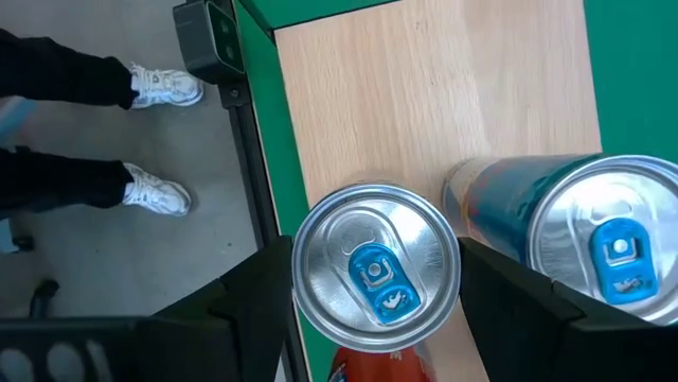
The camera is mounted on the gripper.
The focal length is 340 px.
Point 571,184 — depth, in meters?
about 0.098 meters
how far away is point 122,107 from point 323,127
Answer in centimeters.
about 110.8 centimeters
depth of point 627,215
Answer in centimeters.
about 9.6 centimeters
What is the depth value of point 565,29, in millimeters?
about 213 millimeters
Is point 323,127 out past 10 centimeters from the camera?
yes
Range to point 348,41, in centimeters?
about 22.4 centimeters
